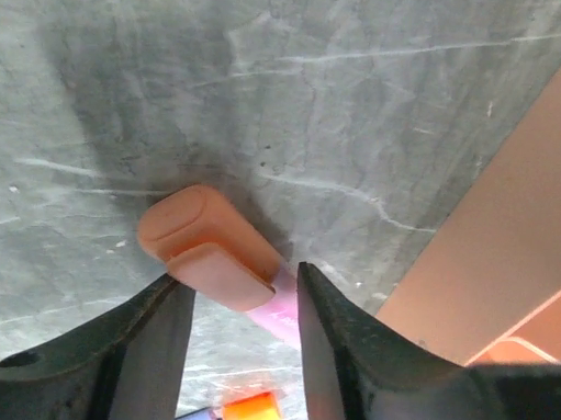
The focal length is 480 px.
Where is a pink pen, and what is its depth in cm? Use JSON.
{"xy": [195, 234], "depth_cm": 11.4}
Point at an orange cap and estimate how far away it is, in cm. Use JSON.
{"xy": [254, 412], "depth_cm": 27.8}
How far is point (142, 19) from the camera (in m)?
0.081
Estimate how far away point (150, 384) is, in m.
0.095
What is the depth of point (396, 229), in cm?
16.2
